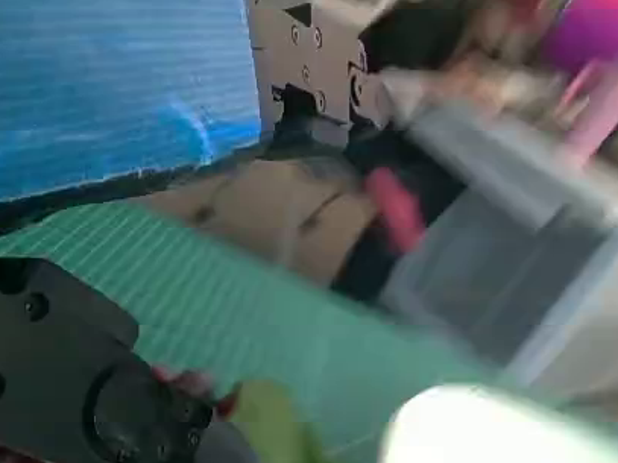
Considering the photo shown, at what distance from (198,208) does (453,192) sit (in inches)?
32.81

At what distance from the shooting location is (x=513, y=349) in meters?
1.817

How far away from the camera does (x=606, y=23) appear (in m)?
1.852

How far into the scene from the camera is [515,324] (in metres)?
1.822

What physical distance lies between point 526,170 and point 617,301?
0.532m

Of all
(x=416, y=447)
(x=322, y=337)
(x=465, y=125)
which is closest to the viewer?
(x=416, y=447)

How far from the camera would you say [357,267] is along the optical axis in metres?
1.860

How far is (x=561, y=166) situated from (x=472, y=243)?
1.628 feet

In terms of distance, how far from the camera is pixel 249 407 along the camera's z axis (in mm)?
223

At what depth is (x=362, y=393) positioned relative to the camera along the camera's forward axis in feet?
1.263

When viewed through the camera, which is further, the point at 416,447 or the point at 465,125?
the point at 465,125

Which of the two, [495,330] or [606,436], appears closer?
[606,436]

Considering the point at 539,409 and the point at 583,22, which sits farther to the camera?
the point at 583,22

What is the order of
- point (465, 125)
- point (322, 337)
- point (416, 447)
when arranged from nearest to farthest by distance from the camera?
1. point (416, 447)
2. point (322, 337)
3. point (465, 125)

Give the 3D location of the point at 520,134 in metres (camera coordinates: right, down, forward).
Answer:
(0.562, -0.257, 1.653)

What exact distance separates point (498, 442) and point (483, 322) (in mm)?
1647

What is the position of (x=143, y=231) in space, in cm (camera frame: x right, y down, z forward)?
(-12.4, 0.0, 44.2)

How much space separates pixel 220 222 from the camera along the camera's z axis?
6.467ft

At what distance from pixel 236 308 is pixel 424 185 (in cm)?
129.8

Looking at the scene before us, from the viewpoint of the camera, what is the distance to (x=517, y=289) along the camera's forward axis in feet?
5.997

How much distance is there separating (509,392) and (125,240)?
32.2 cm

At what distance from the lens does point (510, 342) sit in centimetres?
182.9

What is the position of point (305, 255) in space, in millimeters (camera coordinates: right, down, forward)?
(-12, 84, 2014)
